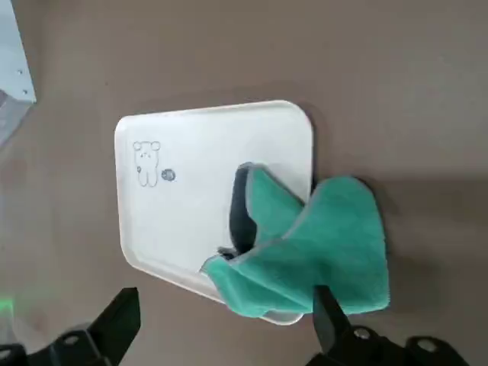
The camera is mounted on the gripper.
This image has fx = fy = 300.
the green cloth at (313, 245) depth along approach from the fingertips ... 0.088 meters
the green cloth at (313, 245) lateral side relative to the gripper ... Right
